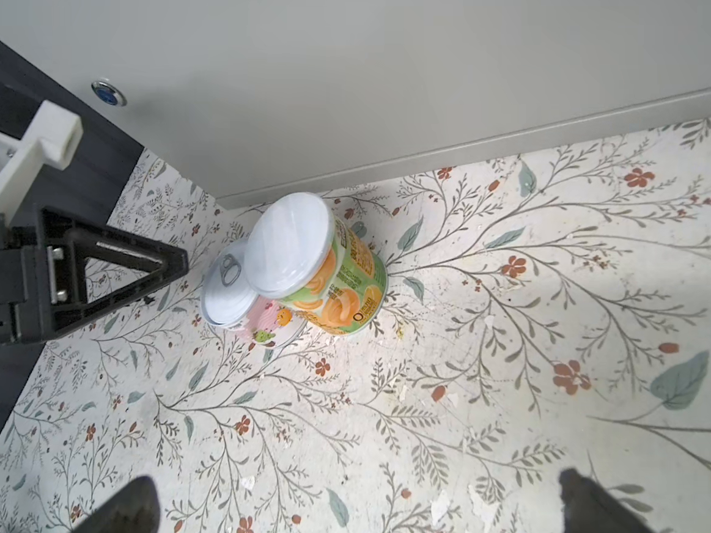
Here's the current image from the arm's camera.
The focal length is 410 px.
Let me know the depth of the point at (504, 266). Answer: ~28.1 cm
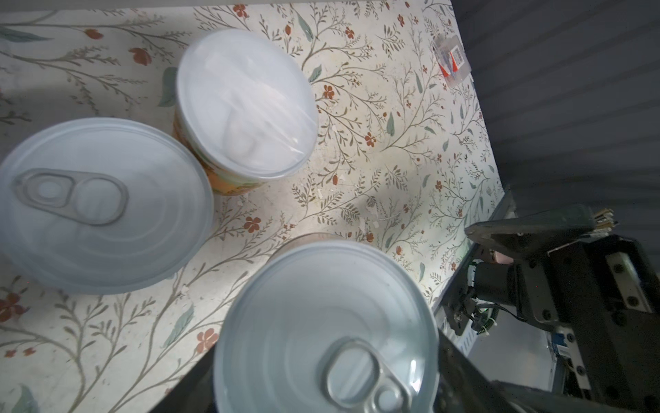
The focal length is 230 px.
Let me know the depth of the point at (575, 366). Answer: ~17.0 cm
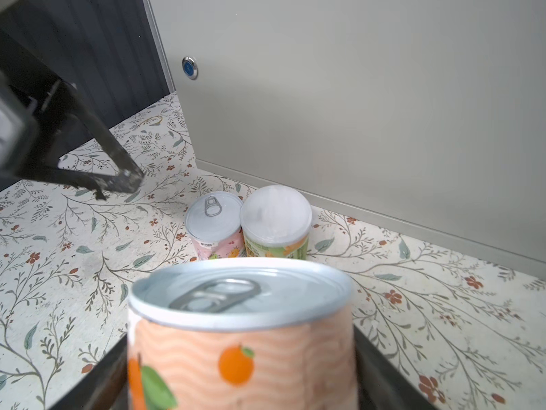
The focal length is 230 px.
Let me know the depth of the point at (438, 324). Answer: ~25.4 cm
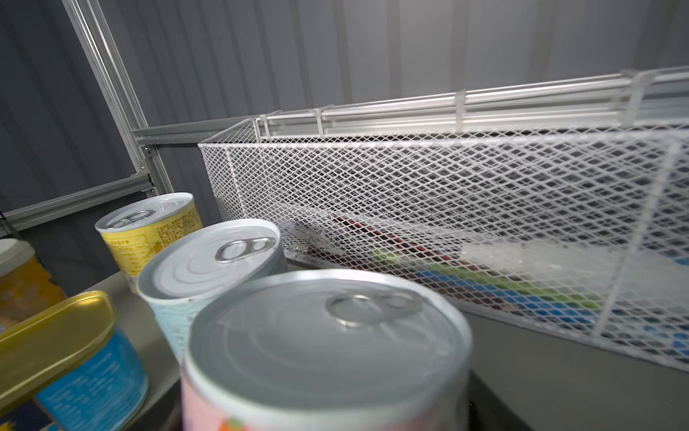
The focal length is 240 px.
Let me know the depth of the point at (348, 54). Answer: ~25.6 cm
